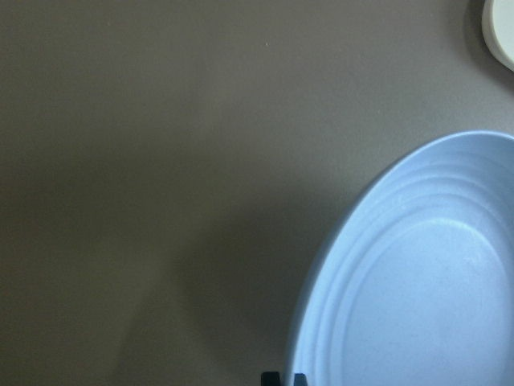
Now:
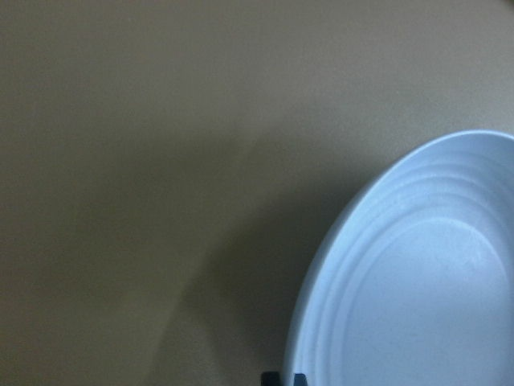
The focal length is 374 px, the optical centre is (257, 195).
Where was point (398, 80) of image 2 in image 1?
hidden
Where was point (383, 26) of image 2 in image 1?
[407, 141]
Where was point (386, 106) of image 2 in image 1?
hidden
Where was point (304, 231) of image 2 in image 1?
hidden
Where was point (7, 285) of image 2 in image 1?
out of view
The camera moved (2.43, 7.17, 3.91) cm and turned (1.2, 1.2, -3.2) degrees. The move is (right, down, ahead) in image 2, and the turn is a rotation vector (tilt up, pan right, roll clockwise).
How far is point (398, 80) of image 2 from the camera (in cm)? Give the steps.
In image 1: hidden, so can't triangulate
Depth by eye: about 21.9 cm
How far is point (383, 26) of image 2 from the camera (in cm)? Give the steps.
In image 1: (407, 141)
Lens distortion: small
With the camera's turn undone = (407, 141) rotated by (-1.2, -1.2, 3.2) degrees = (400, 158)
Parallax in y = 158 - 26 = 132 px
Pixels from centre = 158 - 195 = -37 px
Depth = (focal length * move down - pixels from centre * move ahead) / parallax = (374 * 7.17 - (-37) * 3.91) / 132 = (2681.58 - (-144.67)) / 132 = 2826.25 / 132 = 21.4 cm
